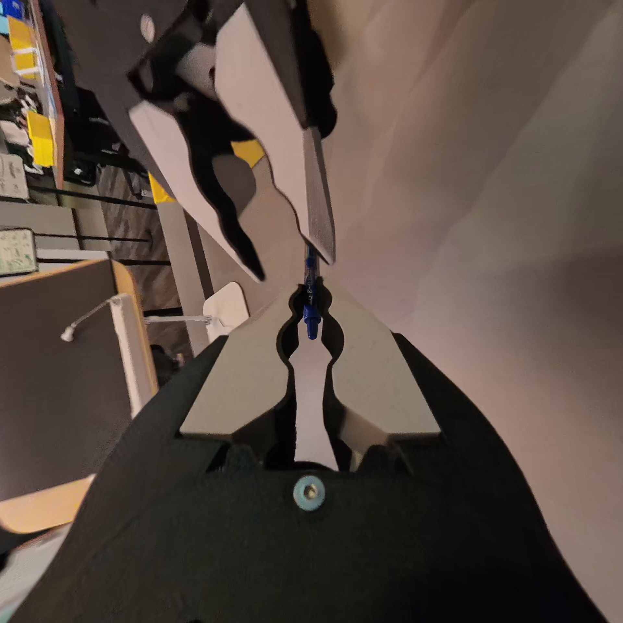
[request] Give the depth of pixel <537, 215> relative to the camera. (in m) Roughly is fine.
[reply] 0.18 metres
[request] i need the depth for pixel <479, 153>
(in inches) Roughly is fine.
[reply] 8 inches
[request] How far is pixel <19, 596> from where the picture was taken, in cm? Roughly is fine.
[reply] 240 centimetres
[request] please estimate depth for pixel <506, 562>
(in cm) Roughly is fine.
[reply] 4 centimetres
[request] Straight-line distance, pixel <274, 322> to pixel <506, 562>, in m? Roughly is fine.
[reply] 0.08 metres
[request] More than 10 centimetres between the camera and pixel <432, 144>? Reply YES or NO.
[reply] YES
